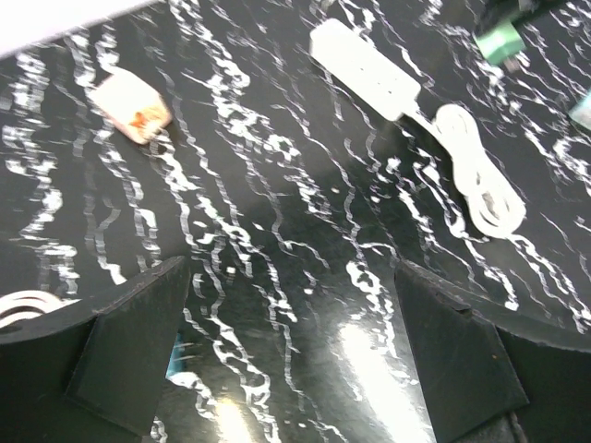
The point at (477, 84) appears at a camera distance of 0.49 meters.
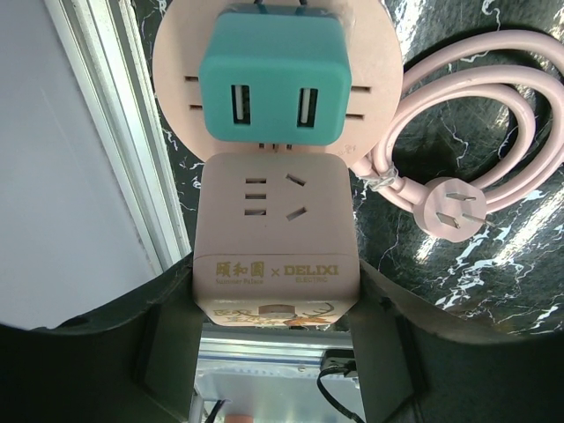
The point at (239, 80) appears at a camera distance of 0.09 meters.
